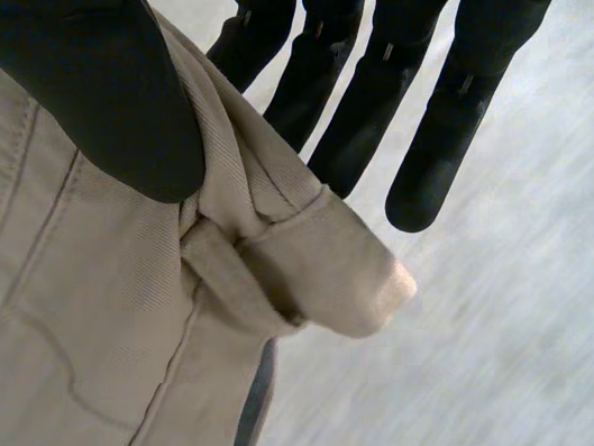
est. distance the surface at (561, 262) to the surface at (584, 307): 5.5 centimeters
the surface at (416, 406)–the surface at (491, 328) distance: 11.9 centimeters
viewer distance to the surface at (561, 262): 51.4 centimeters
